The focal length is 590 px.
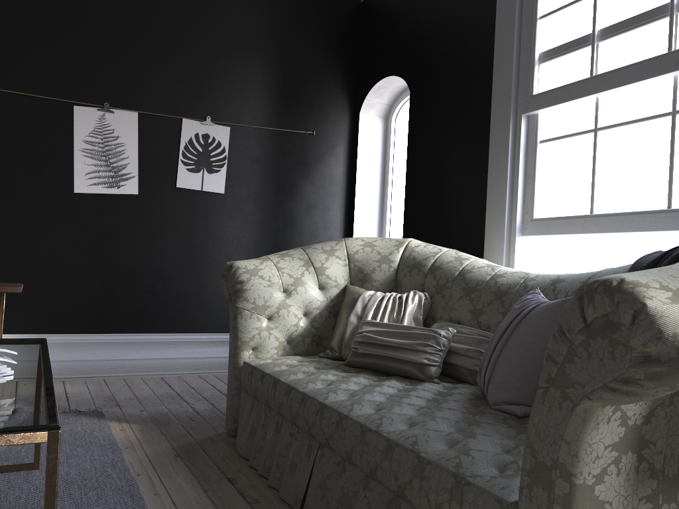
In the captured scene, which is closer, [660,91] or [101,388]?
[660,91]

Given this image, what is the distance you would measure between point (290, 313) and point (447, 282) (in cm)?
87

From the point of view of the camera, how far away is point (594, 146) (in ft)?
10.2

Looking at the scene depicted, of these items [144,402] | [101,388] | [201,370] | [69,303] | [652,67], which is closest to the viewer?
[652,67]

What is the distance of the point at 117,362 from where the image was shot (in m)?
4.61

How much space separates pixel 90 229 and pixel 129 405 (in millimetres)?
1545

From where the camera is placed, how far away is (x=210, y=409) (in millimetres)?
3716

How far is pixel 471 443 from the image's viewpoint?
66.3 inches

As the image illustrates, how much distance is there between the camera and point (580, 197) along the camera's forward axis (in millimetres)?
3186

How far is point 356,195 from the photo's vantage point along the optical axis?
216 inches

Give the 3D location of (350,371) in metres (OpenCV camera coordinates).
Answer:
(0.05, 0.50, 2.80)

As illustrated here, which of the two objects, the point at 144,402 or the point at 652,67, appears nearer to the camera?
the point at 652,67

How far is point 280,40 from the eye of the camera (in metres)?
5.21

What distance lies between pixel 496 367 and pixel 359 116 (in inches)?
150

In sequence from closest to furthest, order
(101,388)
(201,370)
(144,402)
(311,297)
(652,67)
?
(652,67) → (311,297) → (144,402) → (101,388) → (201,370)

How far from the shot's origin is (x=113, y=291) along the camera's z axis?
4.61m

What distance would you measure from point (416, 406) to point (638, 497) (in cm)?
93

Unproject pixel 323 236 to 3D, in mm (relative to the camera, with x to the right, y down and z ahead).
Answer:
(-151, -278, 5448)

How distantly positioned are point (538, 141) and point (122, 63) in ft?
10.5

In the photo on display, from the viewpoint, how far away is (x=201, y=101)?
4901 mm

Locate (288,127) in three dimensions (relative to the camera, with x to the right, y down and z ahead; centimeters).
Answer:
(-46, -124, 527)

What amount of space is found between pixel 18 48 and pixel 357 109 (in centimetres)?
281

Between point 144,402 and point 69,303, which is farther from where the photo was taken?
point 69,303
